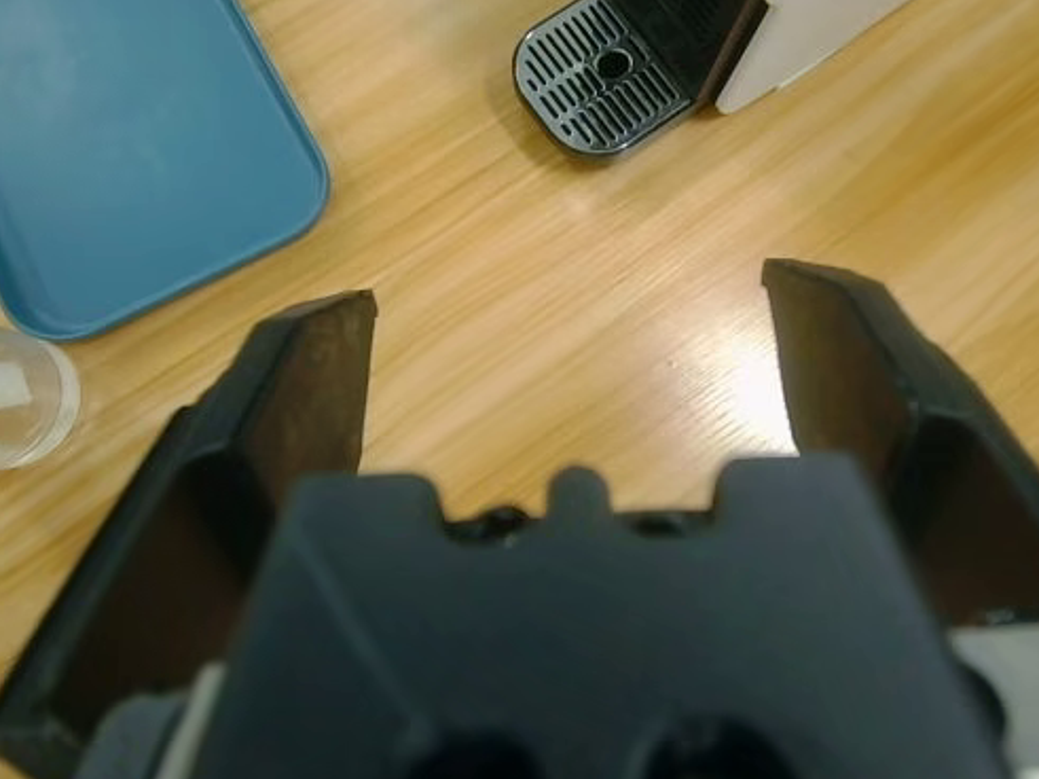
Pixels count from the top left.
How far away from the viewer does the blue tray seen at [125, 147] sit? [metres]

roughly 0.331 metres

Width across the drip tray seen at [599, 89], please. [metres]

roughly 0.072 metres

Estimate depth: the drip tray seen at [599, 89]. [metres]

roughly 0.339 metres

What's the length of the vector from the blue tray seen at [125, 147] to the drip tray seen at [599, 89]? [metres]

roughly 0.254 metres

